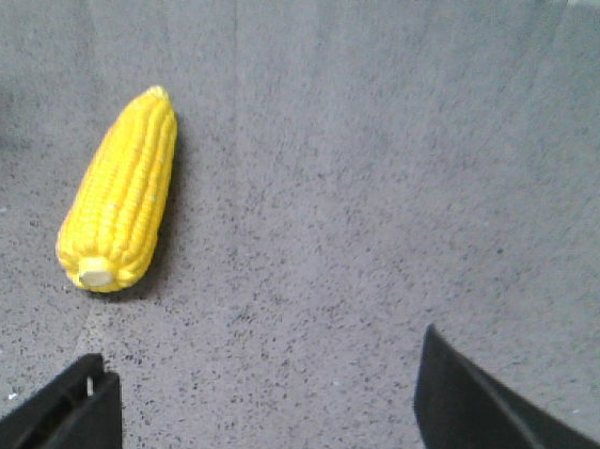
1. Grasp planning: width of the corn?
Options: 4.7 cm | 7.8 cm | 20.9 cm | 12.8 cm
4.7 cm
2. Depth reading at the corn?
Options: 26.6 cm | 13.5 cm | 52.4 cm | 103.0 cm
26.6 cm
